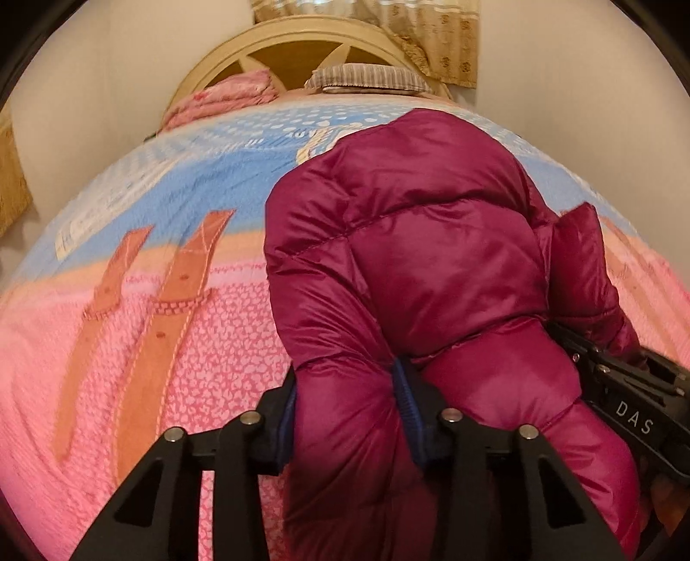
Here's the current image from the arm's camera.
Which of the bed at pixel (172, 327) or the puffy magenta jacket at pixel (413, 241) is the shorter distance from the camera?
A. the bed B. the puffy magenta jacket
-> B
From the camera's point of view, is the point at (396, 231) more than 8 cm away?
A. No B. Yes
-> B
